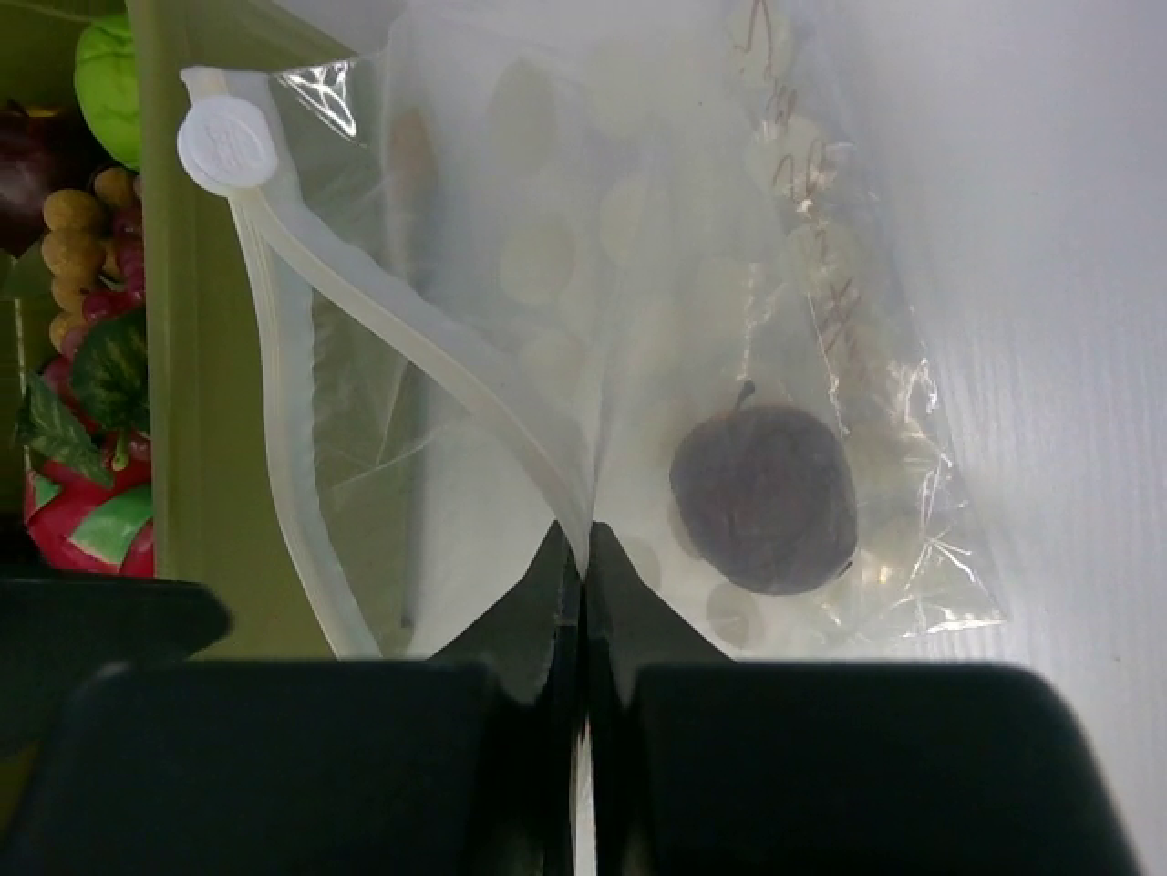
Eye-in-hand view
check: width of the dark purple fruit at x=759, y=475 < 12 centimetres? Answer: Yep
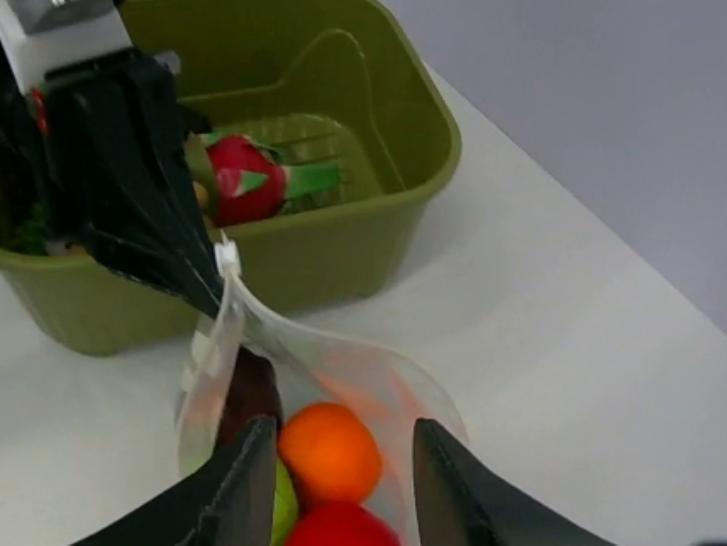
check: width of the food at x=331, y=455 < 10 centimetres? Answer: Yep
